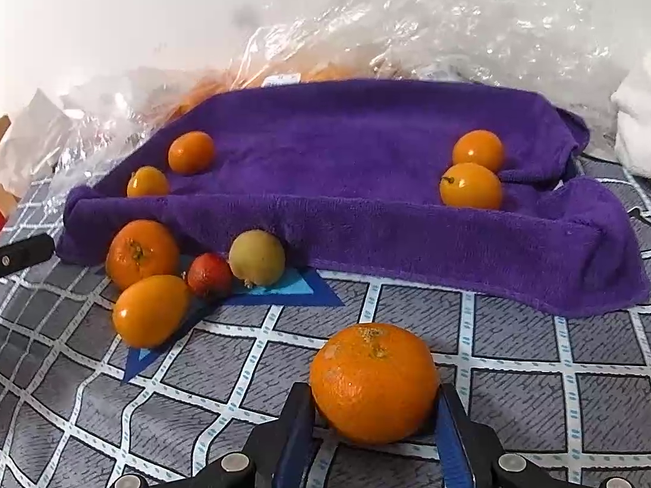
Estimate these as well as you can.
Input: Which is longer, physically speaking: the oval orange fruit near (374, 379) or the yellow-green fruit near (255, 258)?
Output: the oval orange fruit
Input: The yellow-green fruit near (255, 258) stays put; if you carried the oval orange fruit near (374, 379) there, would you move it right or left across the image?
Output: left
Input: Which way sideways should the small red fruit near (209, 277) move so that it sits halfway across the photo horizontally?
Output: right
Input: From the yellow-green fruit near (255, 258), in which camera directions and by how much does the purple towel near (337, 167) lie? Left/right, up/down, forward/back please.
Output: 3.0 cm to the right, then 7.2 cm up, then 7.8 cm forward
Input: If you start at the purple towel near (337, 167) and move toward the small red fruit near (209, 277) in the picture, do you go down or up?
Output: down
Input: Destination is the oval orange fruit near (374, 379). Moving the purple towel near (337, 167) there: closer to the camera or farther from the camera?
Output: closer
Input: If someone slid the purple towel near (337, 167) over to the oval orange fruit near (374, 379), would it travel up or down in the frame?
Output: down
